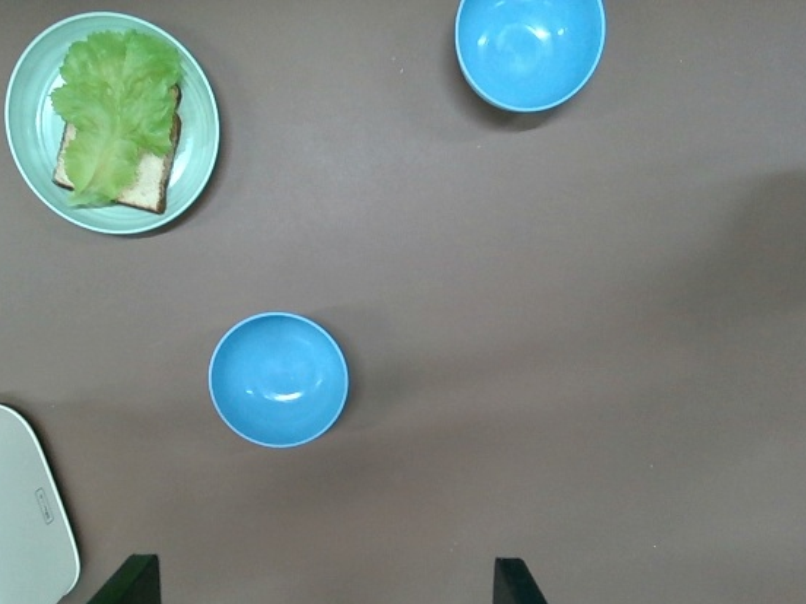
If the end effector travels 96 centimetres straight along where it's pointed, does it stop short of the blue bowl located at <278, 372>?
No.
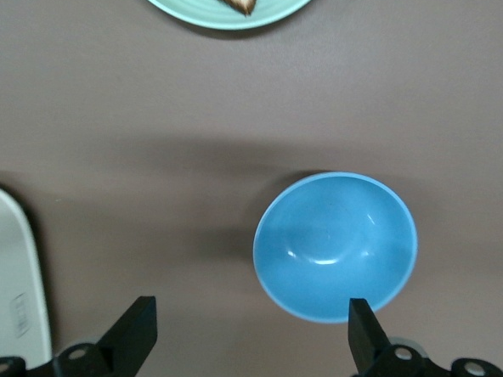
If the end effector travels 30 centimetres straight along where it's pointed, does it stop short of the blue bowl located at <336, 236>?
No.
